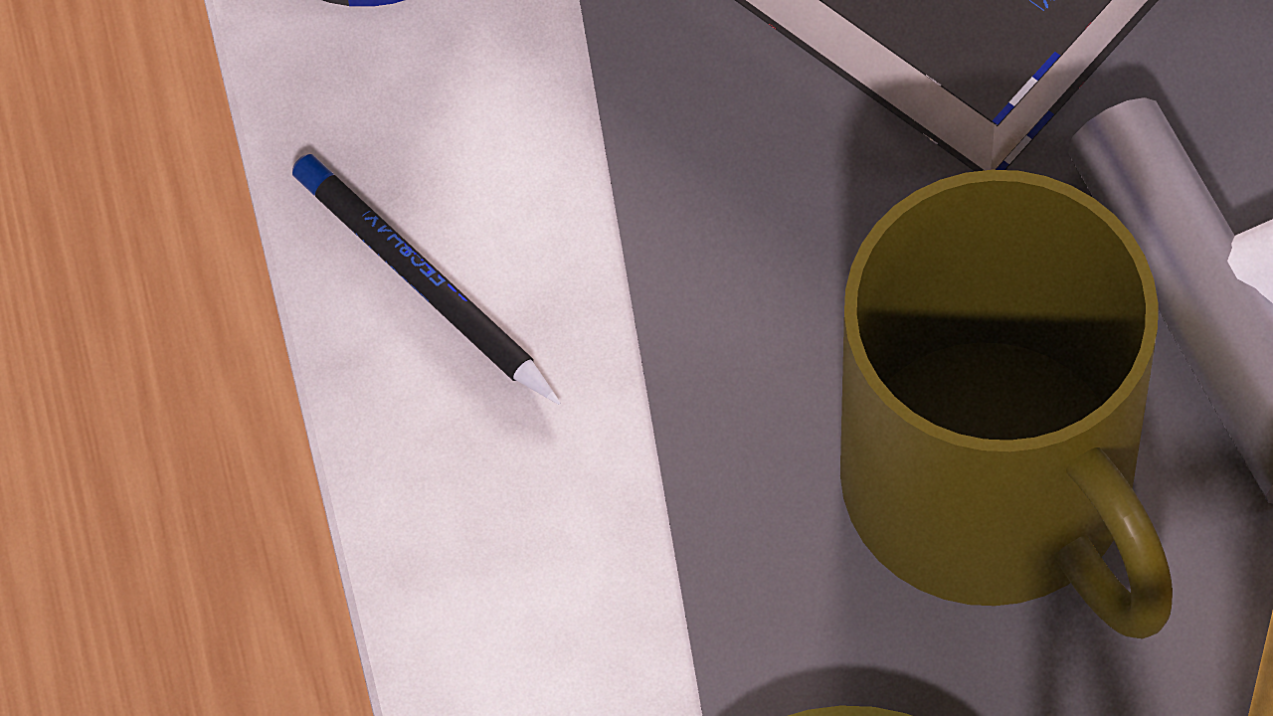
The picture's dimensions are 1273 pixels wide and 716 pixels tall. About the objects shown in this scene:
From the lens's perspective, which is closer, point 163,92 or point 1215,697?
point 1215,697

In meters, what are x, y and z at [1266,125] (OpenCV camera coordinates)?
(0.167, -0.062, 1.315)

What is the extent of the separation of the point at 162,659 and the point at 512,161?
91.8 cm

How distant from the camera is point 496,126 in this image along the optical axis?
1.323 metres

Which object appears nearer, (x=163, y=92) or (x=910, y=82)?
(x=910, y=82)

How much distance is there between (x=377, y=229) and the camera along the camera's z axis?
4.272 ft

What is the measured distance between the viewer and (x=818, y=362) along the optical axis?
1.289 m

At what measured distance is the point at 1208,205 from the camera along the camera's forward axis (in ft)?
4.198

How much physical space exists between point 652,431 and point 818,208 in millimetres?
77

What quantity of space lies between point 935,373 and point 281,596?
96.4 centimetres

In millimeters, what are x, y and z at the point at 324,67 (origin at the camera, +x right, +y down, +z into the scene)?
(-84, -78, 1332)

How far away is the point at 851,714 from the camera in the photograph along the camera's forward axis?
1.221m

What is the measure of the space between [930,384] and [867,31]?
94 millimetres

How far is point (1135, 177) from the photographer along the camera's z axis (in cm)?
128.1

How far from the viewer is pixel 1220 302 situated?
1.264 m

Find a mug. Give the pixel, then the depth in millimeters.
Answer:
[1006,358], 1284 millimeters

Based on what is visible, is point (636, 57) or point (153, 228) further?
point (153, 228)

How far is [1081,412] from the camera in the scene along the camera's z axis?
4.188ft
